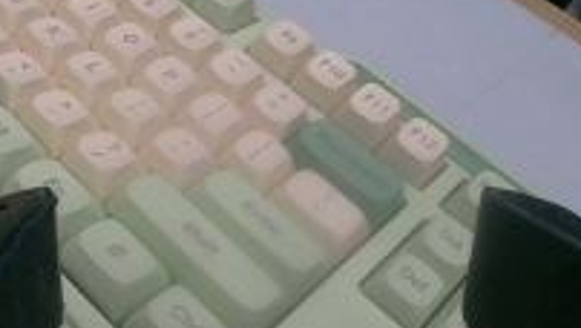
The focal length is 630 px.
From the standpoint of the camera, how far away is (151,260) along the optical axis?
0.143 meters

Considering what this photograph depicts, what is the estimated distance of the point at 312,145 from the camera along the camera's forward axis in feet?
0.615

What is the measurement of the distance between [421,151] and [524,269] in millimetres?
110

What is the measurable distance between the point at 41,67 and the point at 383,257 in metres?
0.111

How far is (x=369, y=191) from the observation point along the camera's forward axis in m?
0.182

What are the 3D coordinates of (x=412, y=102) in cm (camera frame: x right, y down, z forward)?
(4.3, -2.2, 23.2)

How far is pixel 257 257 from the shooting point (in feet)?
0.516

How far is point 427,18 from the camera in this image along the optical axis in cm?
36.2

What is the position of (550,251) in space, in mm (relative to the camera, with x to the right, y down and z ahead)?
(34, 12, 86)

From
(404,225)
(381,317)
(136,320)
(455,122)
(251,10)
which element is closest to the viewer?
(136,320)

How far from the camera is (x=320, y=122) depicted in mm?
195

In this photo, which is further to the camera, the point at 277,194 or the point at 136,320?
the point at 277,194

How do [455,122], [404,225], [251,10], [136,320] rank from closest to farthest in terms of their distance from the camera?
[136,320] < [404,225] < [251,10] < [455,122]

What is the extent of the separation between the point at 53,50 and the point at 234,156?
63 mm

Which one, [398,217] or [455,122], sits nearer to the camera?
[398,217]

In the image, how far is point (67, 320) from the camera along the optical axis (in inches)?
5.25

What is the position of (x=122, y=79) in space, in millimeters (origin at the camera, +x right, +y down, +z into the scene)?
(-50, -25, 183)

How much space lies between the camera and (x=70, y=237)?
14.3cm

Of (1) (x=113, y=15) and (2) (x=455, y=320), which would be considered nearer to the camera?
(2) (x=455, y=320)

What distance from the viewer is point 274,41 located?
214mm

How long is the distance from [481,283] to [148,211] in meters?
0.083

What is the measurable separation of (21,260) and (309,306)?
0.092 meters

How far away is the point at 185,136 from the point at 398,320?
7.6cm
